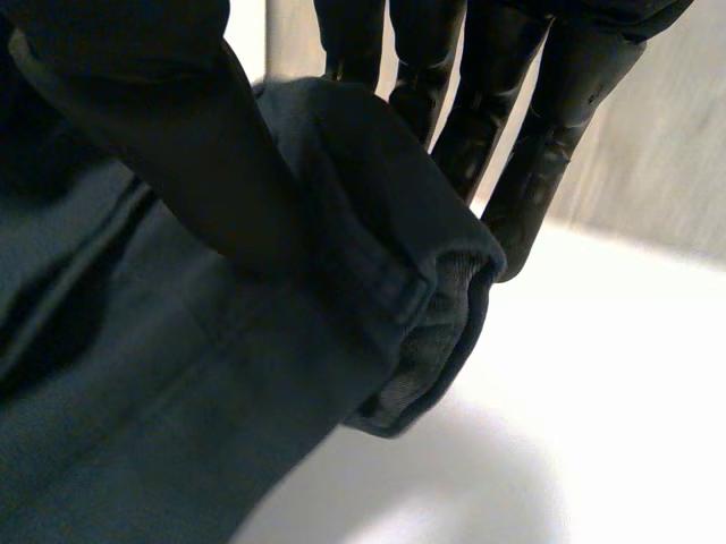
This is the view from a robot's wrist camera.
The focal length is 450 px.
(1) Estimate the camera's range to the spot at pixel (725, 210).
[A] 11.2 inches
[B] 17.5 inches
Solution: B
(2) For this image, determine the depth of the spot at pixel (636, 237).
[A] 19.7 inches
[B] 39.2 inches
Solution: A
(3) Please determine how far apart the spot at pixel (641, 60) and the spot at pixel (666, 127) are.
[A] 23.9 inches
[B] 5.9 inches
[C] 2.9 inches
[D] 11.8 inches
Solution: C
(4) Please tell me the depth of the spot at pixel (656, 183) as seen from the camera.
[A] 18.7 inches
[B] 27.1 inches
Solution: A
(5) Please tell me the depth of the spot at pixel (656, 235) as seen from the camera.
[A] 19.2 inches
[B] 5.7 inches
[C] 35.2 inches
[D] 10.5 inches
Solution: A
